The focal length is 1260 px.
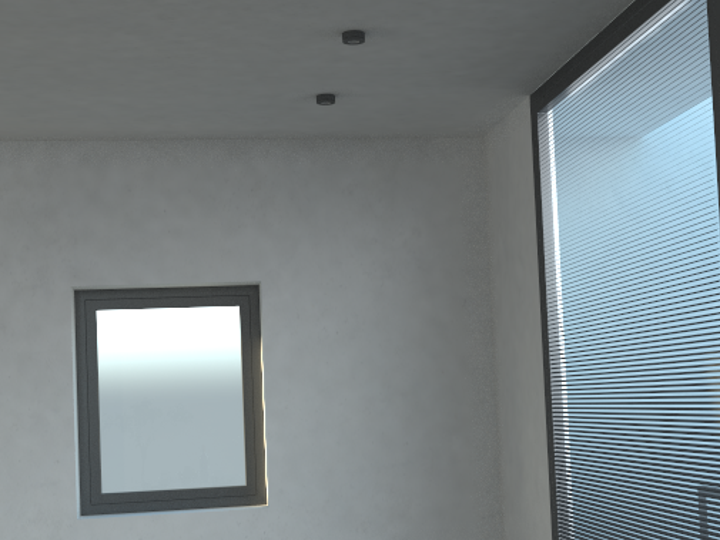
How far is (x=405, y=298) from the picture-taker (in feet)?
20.6

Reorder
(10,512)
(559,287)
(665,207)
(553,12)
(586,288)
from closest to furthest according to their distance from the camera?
(665,207)
(553,12)
(586,288)
(559,287)
(10,512)

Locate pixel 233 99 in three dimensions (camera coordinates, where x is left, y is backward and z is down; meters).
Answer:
(0.54, -5.43, -0.72)

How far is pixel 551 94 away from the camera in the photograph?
5219mm

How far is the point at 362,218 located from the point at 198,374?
1125mm

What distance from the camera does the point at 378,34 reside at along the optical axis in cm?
455

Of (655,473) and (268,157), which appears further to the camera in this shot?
(268,157)

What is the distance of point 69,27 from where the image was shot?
435cm

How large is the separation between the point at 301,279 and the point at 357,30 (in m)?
1.98

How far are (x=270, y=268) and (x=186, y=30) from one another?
1975 mm

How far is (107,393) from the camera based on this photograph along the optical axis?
626cm

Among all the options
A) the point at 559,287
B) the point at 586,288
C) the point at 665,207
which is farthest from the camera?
the point at 559,287

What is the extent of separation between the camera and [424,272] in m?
6.32

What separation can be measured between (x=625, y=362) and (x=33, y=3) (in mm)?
2316

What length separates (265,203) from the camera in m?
6.25

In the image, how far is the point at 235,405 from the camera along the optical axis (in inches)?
249

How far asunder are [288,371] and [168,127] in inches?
50.9

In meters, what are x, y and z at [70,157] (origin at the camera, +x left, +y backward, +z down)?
(1.38, -6.14, -0.54)

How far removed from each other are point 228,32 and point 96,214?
6.37ft

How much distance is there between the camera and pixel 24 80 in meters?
5.02

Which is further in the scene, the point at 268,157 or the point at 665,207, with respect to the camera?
the point at 268,157

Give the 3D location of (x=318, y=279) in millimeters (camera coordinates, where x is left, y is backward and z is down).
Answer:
(202, -6243, 51)
